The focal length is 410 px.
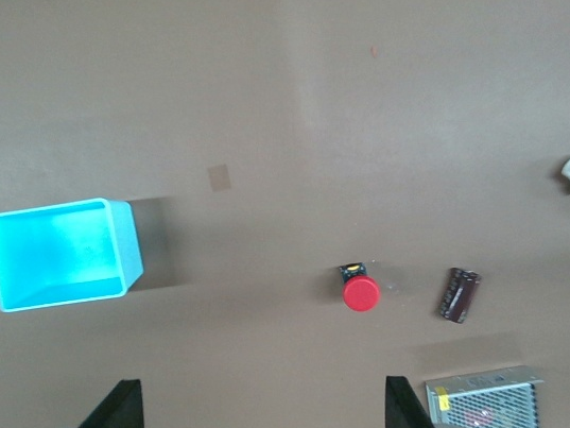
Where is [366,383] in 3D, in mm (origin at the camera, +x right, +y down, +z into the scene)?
(105, 218, 515)

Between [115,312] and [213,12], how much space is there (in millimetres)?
383

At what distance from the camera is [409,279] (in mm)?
499

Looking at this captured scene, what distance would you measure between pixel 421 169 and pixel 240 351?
317mm

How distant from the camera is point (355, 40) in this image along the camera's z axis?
0.476 m

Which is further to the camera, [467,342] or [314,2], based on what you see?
[467,342]

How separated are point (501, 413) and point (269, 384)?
286 mm

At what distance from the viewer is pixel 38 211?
1.493 ft

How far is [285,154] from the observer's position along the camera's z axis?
492 mm

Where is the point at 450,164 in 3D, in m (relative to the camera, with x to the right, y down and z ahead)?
(0.196, -0.059, 0.484)

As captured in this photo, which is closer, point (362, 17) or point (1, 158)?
point (362, 17)

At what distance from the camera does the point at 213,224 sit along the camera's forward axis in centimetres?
50.4

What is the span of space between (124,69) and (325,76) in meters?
0.235

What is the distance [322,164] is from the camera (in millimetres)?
491

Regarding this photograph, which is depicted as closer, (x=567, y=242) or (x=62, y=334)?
(x=567, y=242)

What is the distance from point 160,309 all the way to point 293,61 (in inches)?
13.49

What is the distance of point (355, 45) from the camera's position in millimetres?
476

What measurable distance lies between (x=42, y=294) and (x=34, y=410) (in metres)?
0.181

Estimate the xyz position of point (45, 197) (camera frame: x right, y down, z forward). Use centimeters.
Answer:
(-29.6, -2.1, 51.0)

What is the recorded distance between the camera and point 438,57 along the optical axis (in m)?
0.473

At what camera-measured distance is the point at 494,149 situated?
0.480 metres
